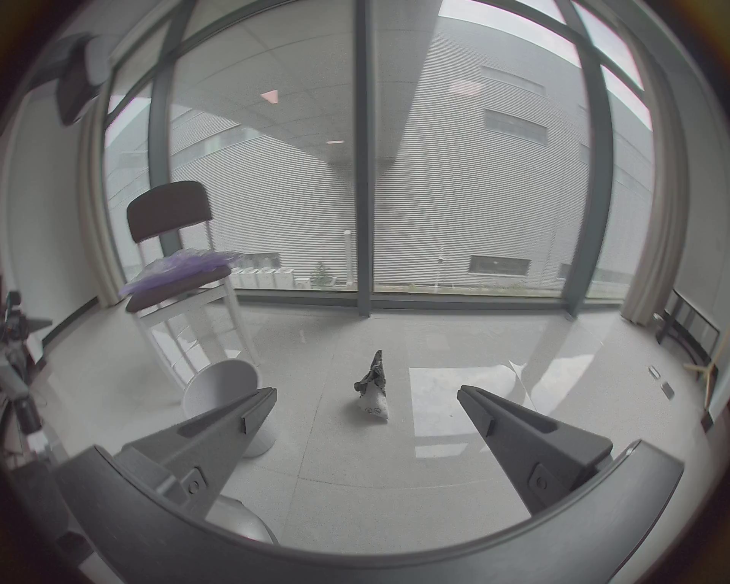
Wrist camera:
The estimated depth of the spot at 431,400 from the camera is 0.62 m.
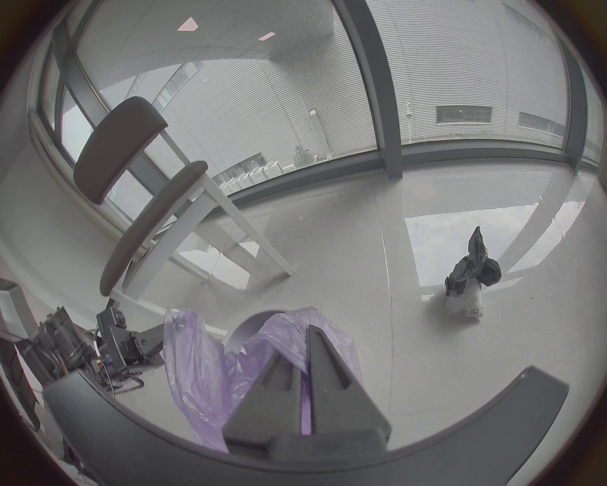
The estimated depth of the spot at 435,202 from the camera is 0.49 m.
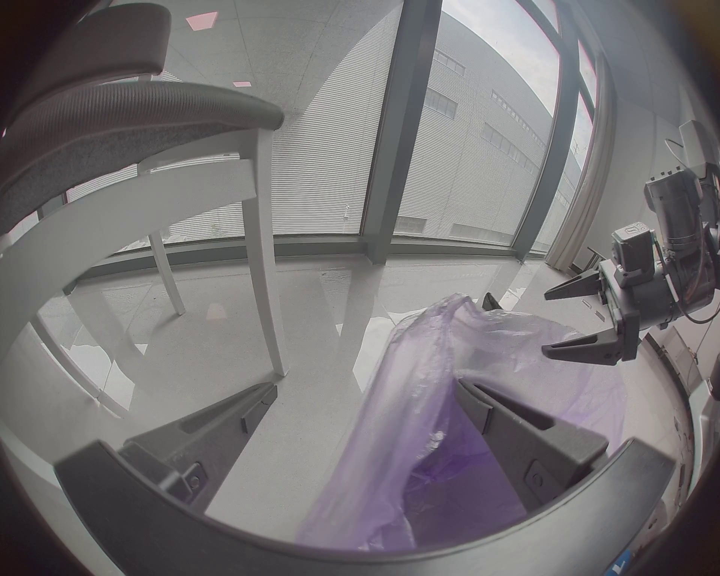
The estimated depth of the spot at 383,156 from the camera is 0.65 m.
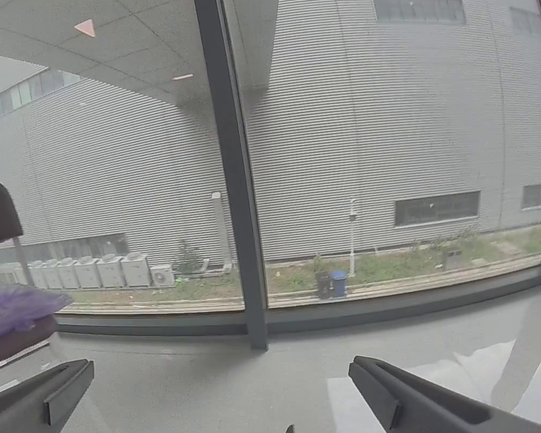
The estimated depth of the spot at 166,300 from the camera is 1.10 m.
